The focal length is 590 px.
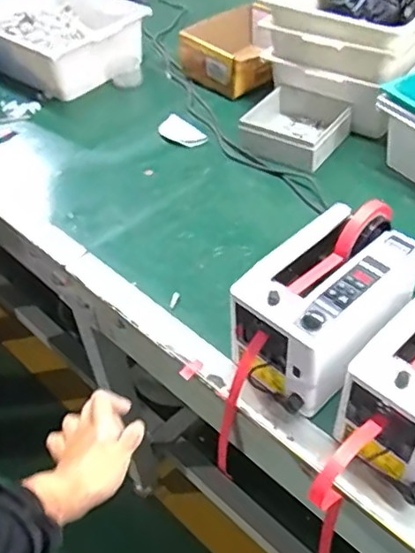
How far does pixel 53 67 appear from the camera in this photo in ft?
4.02

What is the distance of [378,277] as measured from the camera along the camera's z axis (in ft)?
2.17

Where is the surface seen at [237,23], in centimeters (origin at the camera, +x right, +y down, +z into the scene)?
(6.8, -56.3, 134.2)

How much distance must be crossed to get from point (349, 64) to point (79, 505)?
33.76 inches

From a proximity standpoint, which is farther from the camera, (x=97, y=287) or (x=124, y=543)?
(x=124, y=543)

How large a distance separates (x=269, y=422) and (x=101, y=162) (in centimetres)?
64.9

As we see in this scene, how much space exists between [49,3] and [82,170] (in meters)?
0.57

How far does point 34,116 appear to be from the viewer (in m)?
1.23

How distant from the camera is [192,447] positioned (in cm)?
133.7

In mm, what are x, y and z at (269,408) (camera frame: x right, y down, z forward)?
(75, 159, 694)

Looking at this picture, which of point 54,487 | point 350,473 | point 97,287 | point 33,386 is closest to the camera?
point 54,487

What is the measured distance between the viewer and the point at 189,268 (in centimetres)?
90.8

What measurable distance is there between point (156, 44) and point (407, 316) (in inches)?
41.20

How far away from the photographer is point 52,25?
1379mm

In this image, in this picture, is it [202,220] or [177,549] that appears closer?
[202,220]

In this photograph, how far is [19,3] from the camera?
4.629ft

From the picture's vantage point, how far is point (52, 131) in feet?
3.95

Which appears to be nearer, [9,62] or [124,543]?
[124,543]

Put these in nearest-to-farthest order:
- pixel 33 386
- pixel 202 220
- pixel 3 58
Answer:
pixel 202 220
pixel 3 58
pixel 33 386

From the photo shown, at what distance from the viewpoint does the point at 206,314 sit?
2.820 ft

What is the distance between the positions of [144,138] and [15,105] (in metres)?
0.29

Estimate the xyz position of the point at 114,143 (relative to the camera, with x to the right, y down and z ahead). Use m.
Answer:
(-0.179, -0.256, 1.164)

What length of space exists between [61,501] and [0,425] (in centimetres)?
127.4
